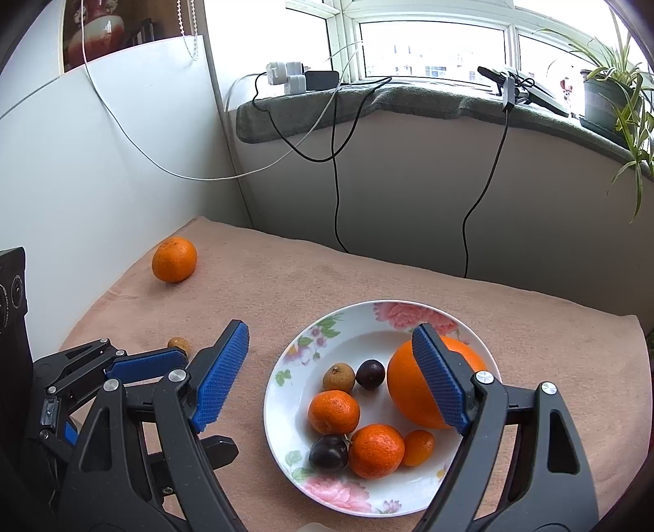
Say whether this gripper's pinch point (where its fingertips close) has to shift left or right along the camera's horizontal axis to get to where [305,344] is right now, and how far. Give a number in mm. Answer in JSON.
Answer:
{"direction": "left", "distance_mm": 20}

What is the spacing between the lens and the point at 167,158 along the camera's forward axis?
37.6cm

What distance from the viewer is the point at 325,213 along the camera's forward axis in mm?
476

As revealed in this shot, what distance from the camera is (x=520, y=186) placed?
273mm

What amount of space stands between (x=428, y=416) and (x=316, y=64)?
43.12 inches

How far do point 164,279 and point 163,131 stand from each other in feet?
0.90

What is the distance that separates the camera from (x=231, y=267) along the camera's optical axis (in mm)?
334

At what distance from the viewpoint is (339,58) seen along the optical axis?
2.755 feet

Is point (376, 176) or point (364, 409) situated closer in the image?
point (364, 409)

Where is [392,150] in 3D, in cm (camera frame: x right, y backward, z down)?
(9.5, -34.2, -16.1)

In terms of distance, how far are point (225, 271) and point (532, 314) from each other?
0.39 meters

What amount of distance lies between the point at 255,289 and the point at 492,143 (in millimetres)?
368

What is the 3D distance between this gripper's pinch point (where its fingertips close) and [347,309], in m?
0.09

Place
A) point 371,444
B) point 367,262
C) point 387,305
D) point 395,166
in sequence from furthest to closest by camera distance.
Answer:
point 395,166
point 367,262
point 387,305
point 371,444

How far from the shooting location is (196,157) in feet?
1.43

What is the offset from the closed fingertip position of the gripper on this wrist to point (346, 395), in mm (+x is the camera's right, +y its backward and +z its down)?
(12, -30, 60)

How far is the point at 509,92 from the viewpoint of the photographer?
214 mm

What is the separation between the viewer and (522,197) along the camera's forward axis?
11.00 inches

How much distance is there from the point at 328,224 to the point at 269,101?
26.7cm

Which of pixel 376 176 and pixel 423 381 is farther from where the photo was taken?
pixel 376 176

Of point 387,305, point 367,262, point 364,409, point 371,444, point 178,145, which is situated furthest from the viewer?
point 178,145

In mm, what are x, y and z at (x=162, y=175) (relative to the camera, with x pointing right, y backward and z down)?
(-309, -376, -154)

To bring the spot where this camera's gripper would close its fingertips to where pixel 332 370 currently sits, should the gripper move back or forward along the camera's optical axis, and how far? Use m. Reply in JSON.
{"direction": "forward", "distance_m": 0.054}

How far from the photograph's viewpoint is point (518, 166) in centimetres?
26.0

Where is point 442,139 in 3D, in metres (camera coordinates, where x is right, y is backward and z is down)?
(0.160, -0.298, -0.166)

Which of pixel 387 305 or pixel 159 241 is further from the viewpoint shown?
pixel 159 241

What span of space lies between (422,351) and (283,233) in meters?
0.51
